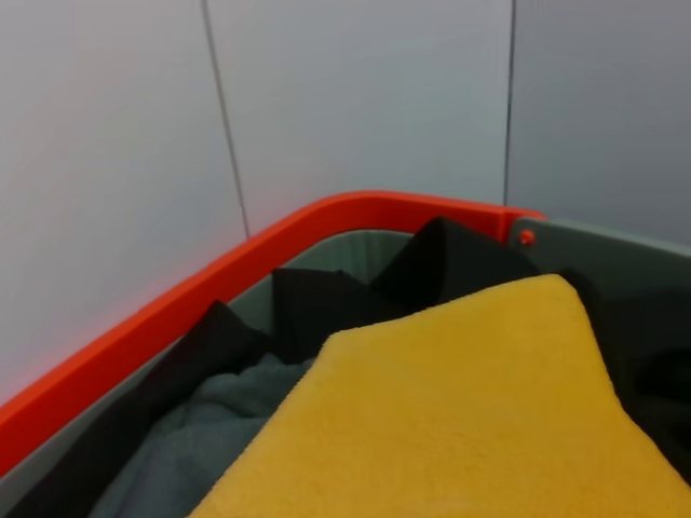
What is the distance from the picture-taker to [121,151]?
0.292 meters

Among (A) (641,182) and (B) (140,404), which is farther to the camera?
(A) (641,182)

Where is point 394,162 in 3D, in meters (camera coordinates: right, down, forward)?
(0.040, -0.072, 0.473)

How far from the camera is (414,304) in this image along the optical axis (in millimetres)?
362

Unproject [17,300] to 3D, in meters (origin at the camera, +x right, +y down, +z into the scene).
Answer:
(-0.128, 0.016, 0.266)

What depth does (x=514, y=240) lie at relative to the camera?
368mm

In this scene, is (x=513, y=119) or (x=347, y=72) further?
(x=513, y=119)

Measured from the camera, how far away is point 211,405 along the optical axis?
282 mm

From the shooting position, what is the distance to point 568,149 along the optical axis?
2.020 ft

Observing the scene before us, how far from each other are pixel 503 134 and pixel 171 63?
38.0 centimetres

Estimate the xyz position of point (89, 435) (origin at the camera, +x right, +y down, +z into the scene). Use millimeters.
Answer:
(-105, 73, 279)

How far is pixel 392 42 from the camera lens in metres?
0.446

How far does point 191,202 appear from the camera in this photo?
0.332 m

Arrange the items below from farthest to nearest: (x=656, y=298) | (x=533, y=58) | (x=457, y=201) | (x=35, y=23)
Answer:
(x=533, y=58)
(x=457, y=201)
(x=656, y=298)
(x=35, y=23)

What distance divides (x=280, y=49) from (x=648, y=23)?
0.353 meters

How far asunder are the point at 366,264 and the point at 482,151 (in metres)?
0.222

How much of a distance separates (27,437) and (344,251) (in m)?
0.205

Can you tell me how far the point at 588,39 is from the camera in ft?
1.860

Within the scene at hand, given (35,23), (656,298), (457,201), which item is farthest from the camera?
(457,201)

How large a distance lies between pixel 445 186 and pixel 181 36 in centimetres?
28.6

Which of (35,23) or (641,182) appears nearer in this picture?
(35,23)

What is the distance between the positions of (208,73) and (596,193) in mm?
434

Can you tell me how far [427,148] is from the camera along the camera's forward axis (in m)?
0.506
